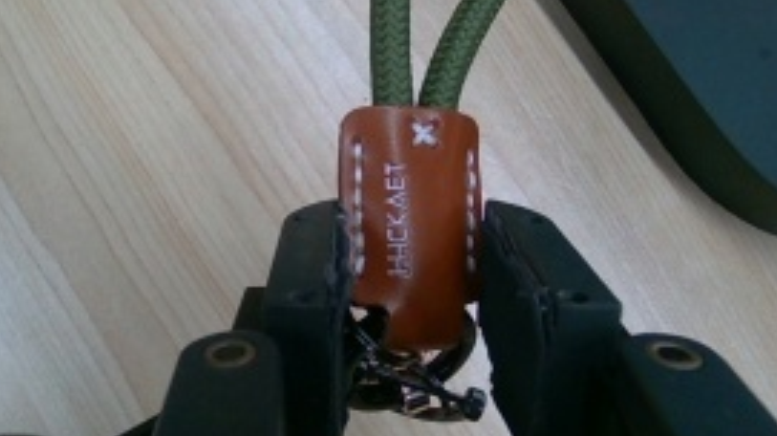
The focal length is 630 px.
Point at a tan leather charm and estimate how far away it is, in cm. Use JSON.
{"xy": [408, 147], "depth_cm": 9.8}
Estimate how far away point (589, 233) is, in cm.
21.1
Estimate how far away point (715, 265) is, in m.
0.211
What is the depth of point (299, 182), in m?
0.210
